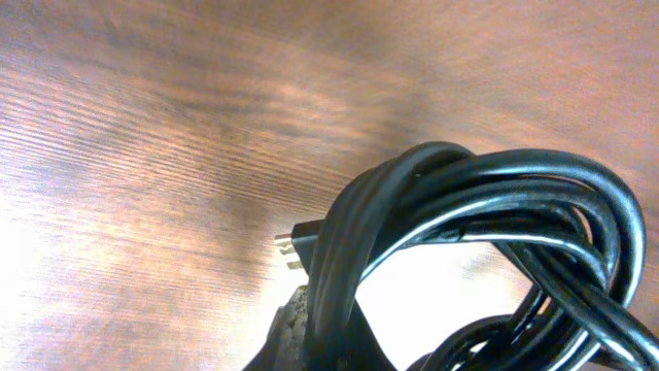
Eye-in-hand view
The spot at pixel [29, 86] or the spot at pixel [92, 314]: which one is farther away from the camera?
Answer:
the spot at pixel [92, 314]
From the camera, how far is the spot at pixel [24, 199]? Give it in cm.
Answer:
Roughly 12.8 centimetres.
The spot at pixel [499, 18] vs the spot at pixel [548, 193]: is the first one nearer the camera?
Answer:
no
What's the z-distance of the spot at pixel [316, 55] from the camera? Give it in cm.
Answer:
I'd estimate 14.3 centimetres.
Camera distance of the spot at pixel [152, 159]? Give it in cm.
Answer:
Roughly 13.6 centimetres from the viewpoint.
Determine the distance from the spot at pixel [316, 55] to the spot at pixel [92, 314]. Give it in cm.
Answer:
Roughly 14.9 centimetres.
